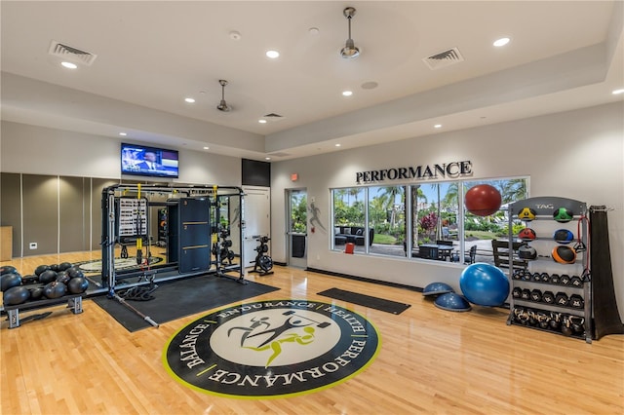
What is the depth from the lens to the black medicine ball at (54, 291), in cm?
453.1
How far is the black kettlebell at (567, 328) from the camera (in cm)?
393.9
